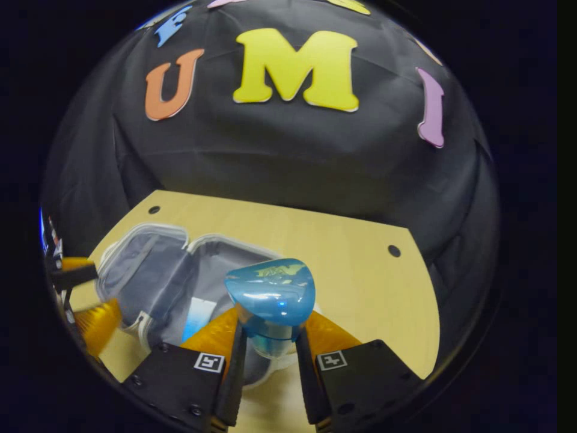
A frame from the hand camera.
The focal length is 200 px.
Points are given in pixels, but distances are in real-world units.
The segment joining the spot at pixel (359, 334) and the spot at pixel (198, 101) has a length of 32.0 in.
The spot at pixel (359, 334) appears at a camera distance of 12.0 in.
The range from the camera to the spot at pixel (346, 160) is 22.0 in.
